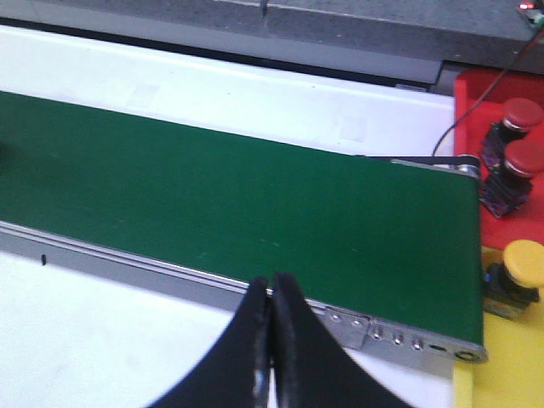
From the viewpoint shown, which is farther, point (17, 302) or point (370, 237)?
point (17, 302)

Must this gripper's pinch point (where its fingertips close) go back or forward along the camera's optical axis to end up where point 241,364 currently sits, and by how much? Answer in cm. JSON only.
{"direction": "back", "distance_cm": 4.5}

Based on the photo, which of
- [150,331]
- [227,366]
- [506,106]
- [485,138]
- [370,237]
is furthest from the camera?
[485,138]

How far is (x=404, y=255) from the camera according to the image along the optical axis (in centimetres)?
32.9

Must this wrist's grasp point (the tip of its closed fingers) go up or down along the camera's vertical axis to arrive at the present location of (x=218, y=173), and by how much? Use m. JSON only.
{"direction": "up", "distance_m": 0.050}

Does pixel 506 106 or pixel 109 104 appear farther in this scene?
pixel 109 104

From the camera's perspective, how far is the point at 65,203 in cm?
36.8

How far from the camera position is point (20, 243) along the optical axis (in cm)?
42.7

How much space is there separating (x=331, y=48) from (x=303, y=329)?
503mm

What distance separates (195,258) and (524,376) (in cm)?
27.8

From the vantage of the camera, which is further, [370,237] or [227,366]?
[370,237]

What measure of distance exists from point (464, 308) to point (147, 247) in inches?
9.61

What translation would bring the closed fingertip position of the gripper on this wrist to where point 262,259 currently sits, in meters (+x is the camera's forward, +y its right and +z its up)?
(0.214, -0.009, -0.020)

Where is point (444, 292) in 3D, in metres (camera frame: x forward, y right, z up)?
(0.310, 0.128, -0.073)

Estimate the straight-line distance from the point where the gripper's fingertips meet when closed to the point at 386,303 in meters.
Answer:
0.212

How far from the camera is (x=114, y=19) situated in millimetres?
599

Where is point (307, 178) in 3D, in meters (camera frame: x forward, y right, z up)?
(0.375, 0.034, 0.014)

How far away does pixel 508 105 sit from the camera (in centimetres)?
41.0

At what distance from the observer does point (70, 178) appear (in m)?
0.384

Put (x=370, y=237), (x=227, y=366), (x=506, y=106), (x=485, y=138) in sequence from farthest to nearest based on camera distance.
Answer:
(x=485, y=138) > (x=506, y=106) > (x=370, y=237) > (x=227, y=366)

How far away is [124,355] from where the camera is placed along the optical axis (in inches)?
14.08

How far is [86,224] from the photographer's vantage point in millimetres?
354

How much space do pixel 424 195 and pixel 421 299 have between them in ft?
0.312

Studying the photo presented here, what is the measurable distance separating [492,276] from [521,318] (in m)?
0.053

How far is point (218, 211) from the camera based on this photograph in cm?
35.8

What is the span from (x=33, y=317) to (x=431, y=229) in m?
0.356

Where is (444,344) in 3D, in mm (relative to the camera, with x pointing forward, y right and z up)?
(291, 121, -104)
